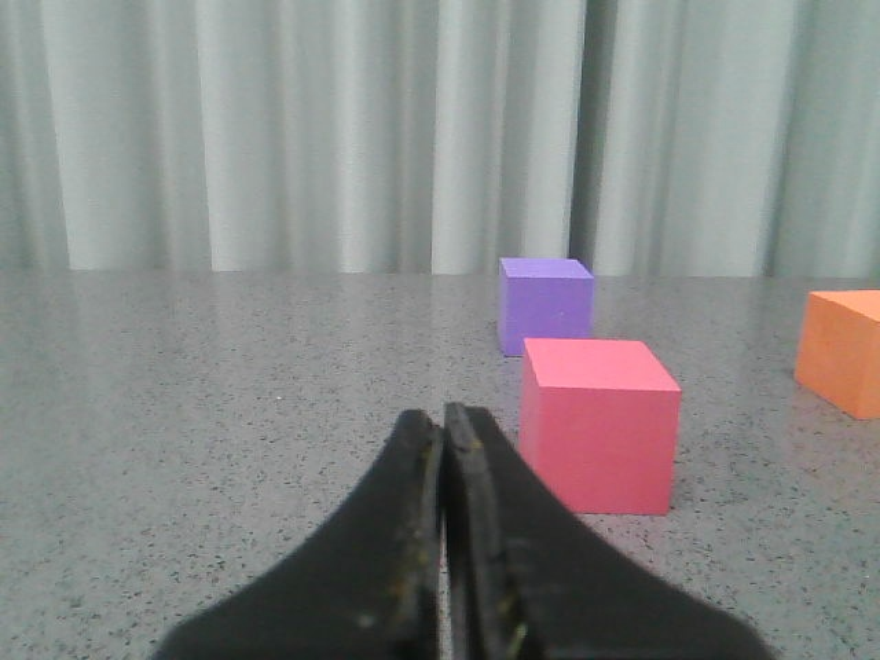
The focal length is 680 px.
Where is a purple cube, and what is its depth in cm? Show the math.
Pixel: (545, 294)
Opposite edges: (499, 307), (591, 307)
Span in pixels = 591 - 499 = 92 px
Actual span ≈ 6.4 cm
Distance = focal length * actual span / span in pixels = 680 * 6.4 / 92 = 47.3 cm
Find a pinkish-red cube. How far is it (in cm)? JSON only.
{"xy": [600, 399], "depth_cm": 29.0}
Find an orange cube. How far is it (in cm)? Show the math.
Pixel: (839, 354)
Opposite edges: (837, 292), (837, 404)
Span in pixels = 404 - 292 = 112 px
Actual span ≈ 7.0 cm
Distance = focal length * actual span / span in pixels = 680 * 7.0 / 112 = 42.5 cm
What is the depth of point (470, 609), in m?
0.079
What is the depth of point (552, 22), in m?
0.633
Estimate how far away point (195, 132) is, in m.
0.684
